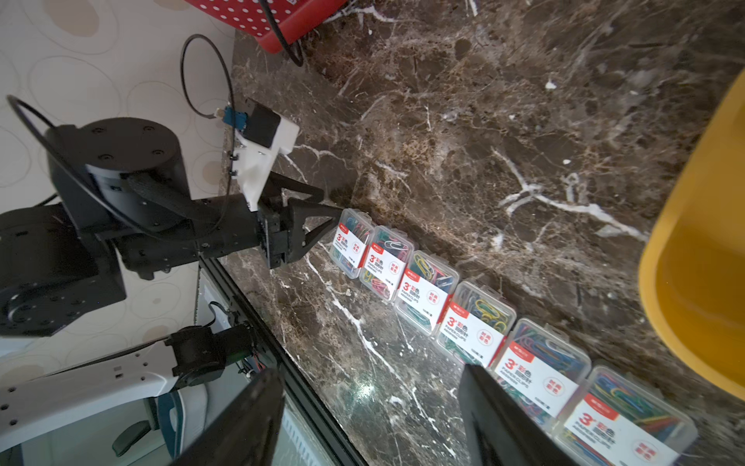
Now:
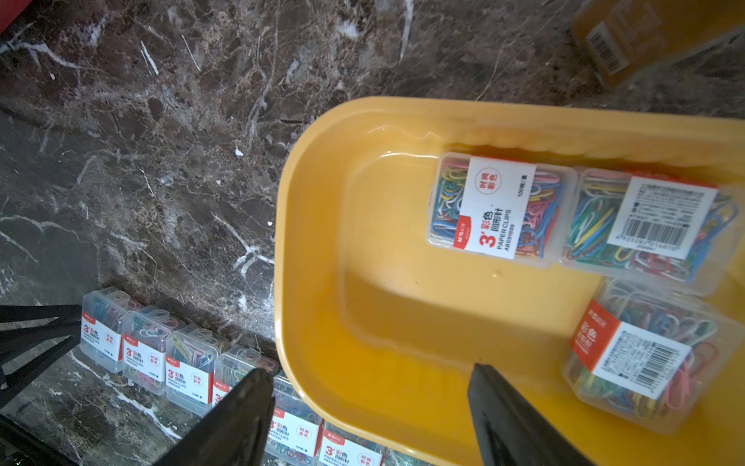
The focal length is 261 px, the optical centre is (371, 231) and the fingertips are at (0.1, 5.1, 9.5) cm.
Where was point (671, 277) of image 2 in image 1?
out of view
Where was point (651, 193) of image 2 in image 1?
out of view
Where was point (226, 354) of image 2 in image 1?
[468, 282]
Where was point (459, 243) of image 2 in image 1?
out of view
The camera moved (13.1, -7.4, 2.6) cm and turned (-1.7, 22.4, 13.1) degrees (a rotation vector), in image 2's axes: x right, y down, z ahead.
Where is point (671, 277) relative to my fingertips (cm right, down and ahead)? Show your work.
Same point in image 1: out of view, so can't triangulate
Estimated depth ≈ 13.4 cm
Right of the camera ≈ 15.5 cm
Down from the camera ≈ 2.2 cm
From the fingertips = (right, down, depth) - fingertips = (15.5, 2.2, 13.4) - (0.1, 5.1, 9.5) = (15.4, -2.9, 3.9) cm
Would the fingertips close on that exact spot? no
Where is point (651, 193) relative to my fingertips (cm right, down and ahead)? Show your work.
Same point in image 1: out of view, so can't triangulate
Estimated depth ≈ 12.5 cm
Right of the camera = (x - centre x) * depth / focal length = (651 - 371) * 12.5 / 261 = 13.4 cm
Down from the camera = (y - centre y) * depth / focal length = (193 - 231) * 12.5 / 261 = -1.8 cm
From the fingertips = (right, down, depth) - fingertips = (13.4, -1.8, 12.5) - (0.1, 5.1, 9.5) = (13.3, -6.9, 3.0) cm
Would the fingertips close on that exact spot? no
